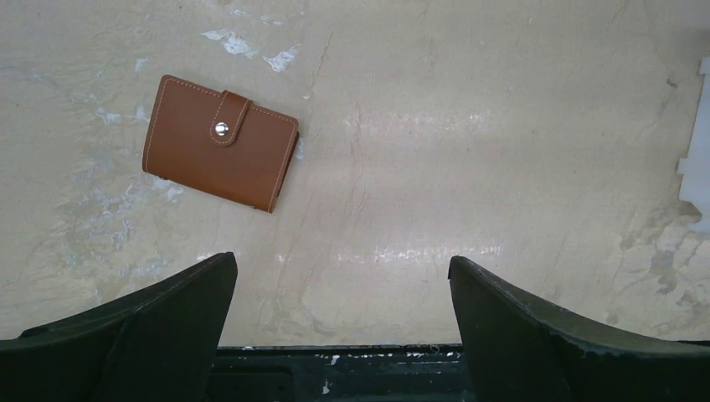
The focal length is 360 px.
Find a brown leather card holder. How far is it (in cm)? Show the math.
Location: (220, 141)
Edge pixels: (150, 120), (288, 164)
Apparent size = √((288 - 150)² + (164 - 120)²) = 145 px
Physical size ≈ 10.6 cm
Depth = focal length × physical size / apparent size = 360 × 10.6 / 145 = 26.3 cm
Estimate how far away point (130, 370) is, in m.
0.08
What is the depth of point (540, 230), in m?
0.34
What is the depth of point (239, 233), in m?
0.31
